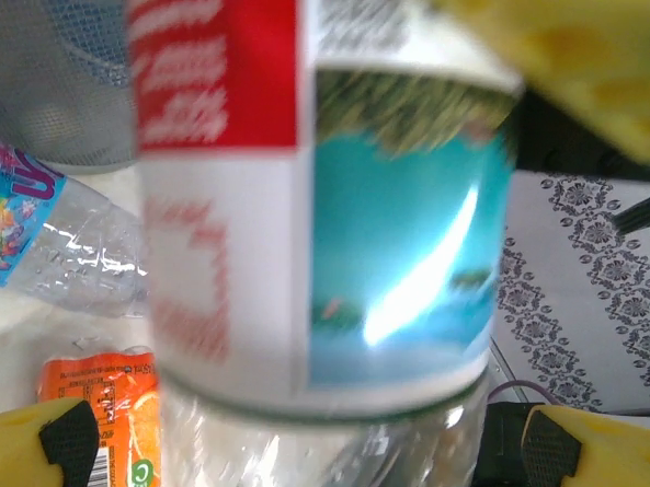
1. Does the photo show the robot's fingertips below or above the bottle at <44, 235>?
below
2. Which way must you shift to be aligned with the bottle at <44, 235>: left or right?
left
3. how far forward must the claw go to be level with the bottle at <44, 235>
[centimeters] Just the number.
12.9
